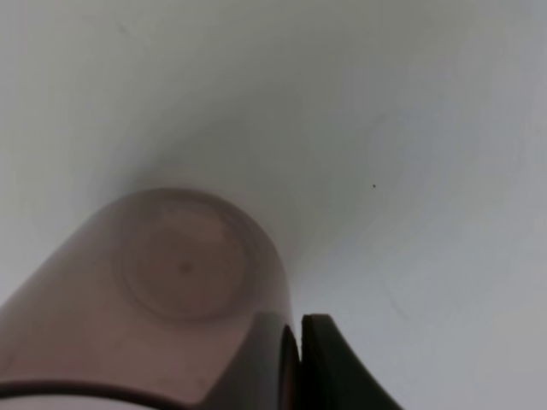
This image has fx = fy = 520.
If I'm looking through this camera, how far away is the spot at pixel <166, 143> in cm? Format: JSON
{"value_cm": 15.3}
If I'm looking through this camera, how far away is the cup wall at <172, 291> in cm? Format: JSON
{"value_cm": 16.8}
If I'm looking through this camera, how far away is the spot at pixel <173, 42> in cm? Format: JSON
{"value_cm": 14.3}
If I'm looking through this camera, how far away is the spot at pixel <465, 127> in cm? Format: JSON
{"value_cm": 14.1}
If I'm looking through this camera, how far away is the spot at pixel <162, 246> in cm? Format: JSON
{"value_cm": 16.4}
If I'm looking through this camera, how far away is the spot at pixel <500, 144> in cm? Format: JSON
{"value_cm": 14.1}
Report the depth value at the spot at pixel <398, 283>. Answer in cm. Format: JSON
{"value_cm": 15.8}
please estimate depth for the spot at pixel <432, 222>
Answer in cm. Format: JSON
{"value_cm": 15.1}
